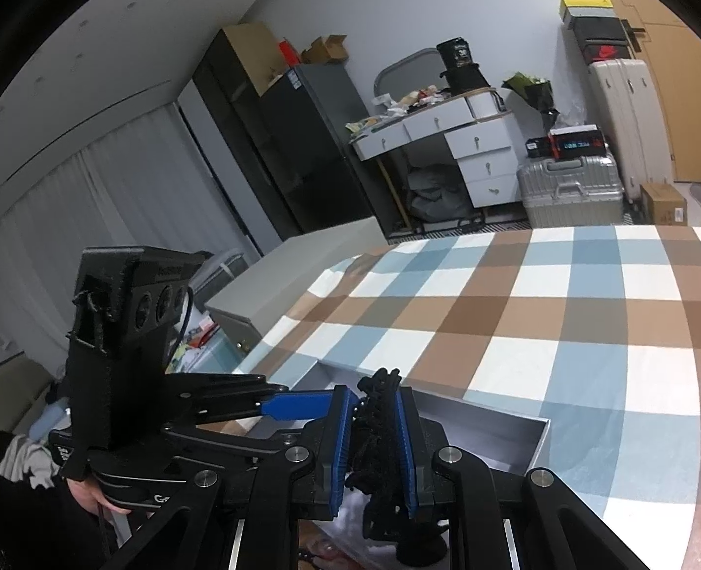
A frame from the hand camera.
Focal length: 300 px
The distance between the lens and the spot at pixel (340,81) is 1.89 meters.
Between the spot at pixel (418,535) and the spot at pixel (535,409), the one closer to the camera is the spot at pixel (418,535).
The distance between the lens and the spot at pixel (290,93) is 1.78 meters.
